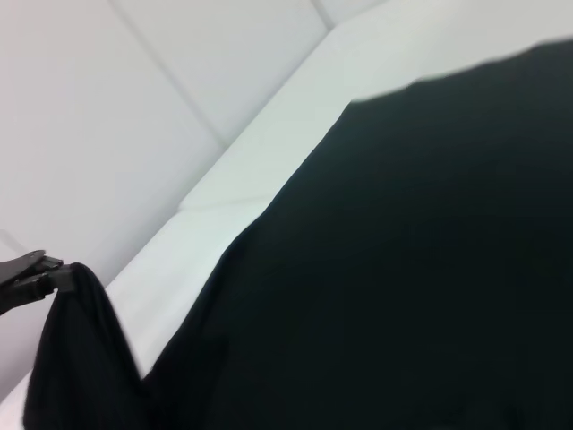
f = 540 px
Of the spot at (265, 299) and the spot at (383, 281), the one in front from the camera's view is the spot at (383, 281).
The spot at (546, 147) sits 46.1 cm from the camera.
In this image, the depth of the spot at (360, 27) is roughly 111.3 cm.
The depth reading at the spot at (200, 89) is 105.2 cm.
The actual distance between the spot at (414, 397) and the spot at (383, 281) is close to 12.3 cm.
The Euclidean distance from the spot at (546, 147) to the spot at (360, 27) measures 73.4 cm.
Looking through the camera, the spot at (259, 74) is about 113.6 cm away.
